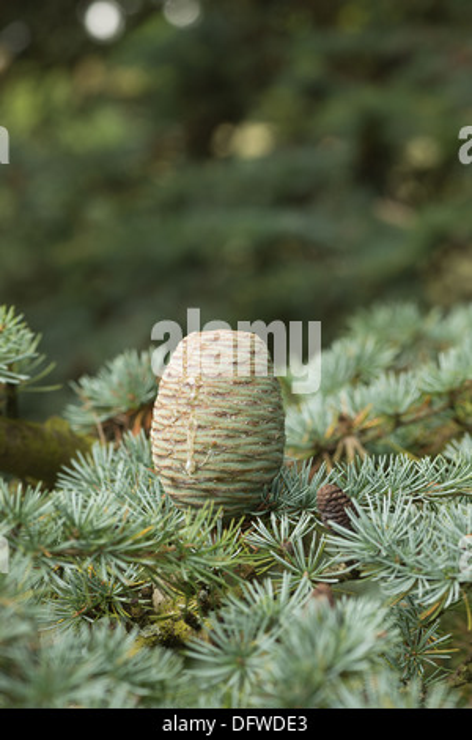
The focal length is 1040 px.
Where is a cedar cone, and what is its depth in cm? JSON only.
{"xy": [219, 422], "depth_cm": 38.1}
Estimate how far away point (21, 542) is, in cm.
32.1
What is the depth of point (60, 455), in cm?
46.8
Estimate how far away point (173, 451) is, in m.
0.381
